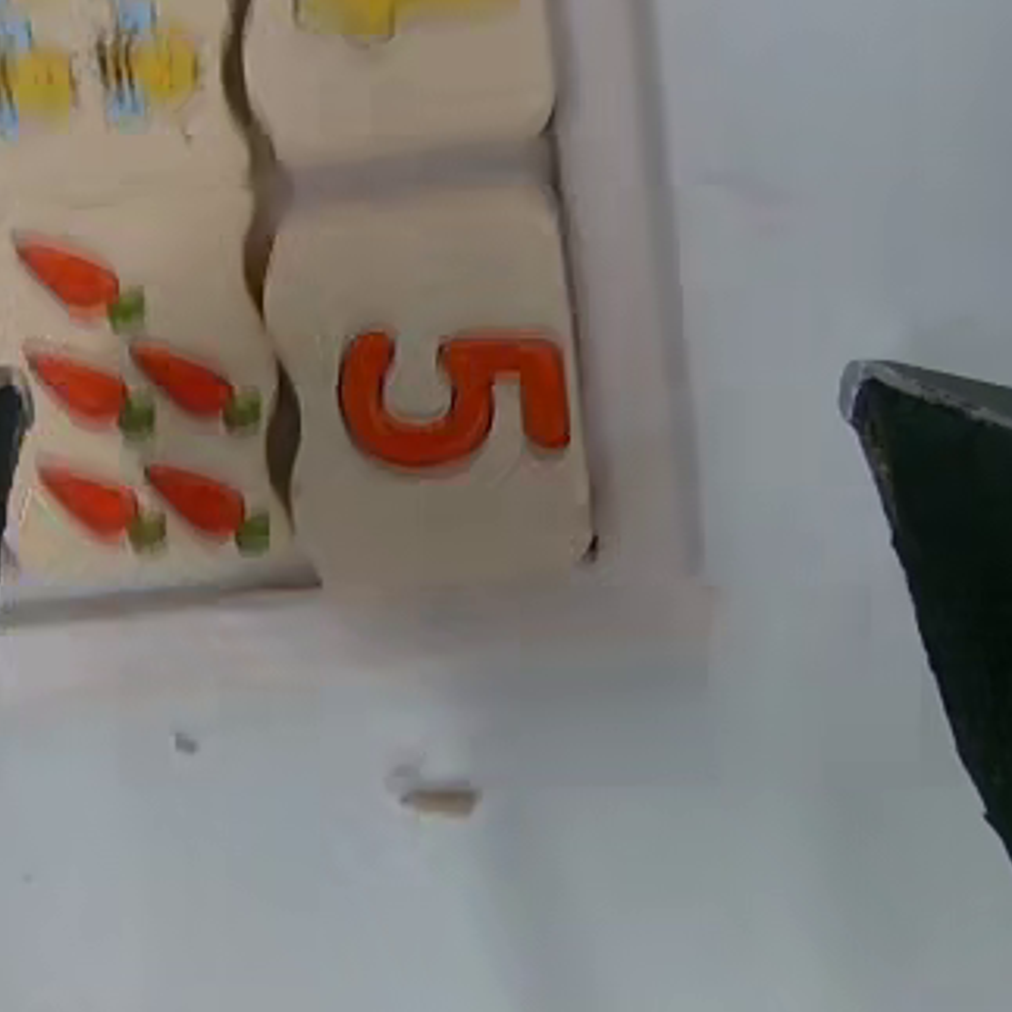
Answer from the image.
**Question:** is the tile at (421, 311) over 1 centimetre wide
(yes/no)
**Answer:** yes

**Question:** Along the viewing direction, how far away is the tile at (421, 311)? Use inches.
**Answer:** 4.6 inches

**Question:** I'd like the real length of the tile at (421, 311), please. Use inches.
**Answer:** 1.5 inches

